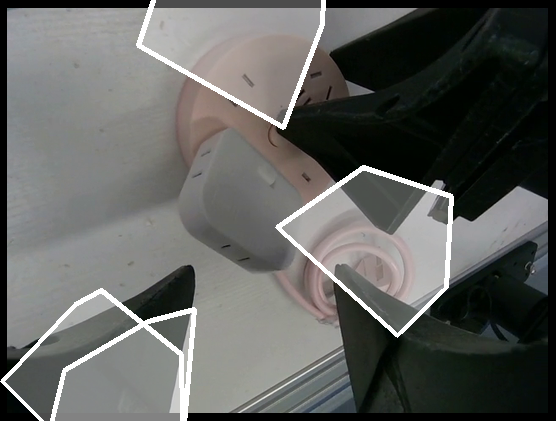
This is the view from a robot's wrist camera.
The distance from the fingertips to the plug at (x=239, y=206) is 3.0 cm.
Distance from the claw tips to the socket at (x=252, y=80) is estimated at 9.2 cm.
